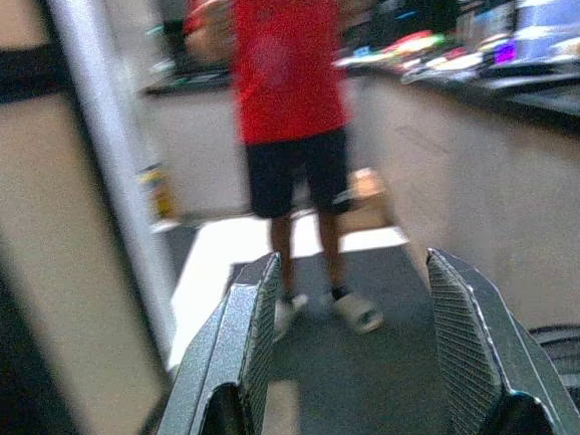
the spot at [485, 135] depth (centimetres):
97.5
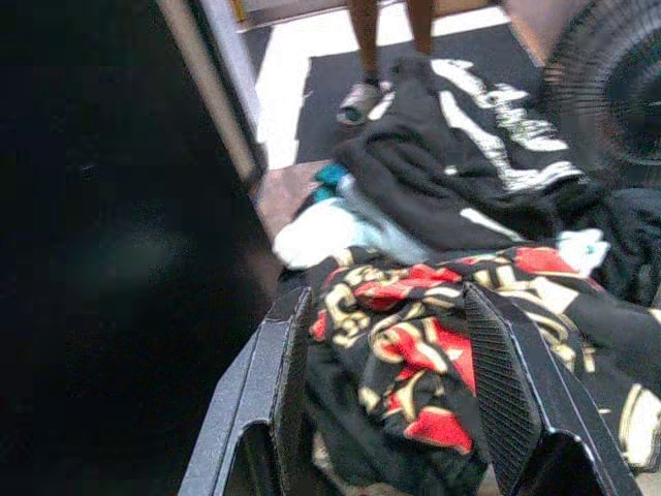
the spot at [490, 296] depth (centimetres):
9.9
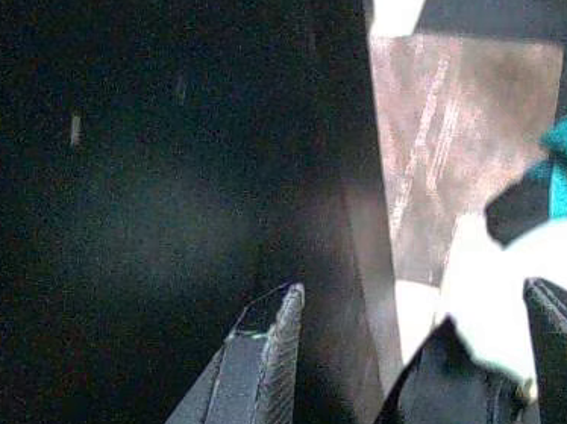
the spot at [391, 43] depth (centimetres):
103.3
